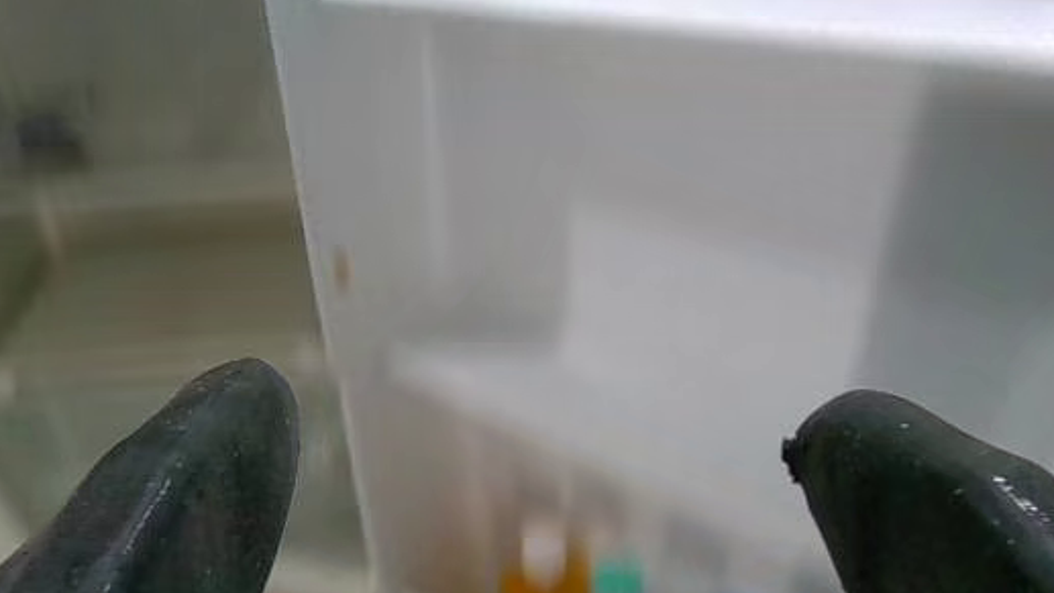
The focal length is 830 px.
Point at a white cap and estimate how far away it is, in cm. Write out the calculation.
Pixel: (541, 528)
Endpoints: (543, 514), (543, 585)
Apparent size = 585 − 514 = 71 px
Actual size ≈ 4.5 cm
Distance = focal length × actual size / apparent size = 830 × 4.5 / 71 = 52.6 cm
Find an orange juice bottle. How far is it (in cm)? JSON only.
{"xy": [547, 583], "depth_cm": 52.4}
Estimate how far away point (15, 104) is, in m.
0.74
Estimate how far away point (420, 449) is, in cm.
53.3
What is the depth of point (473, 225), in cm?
46.1
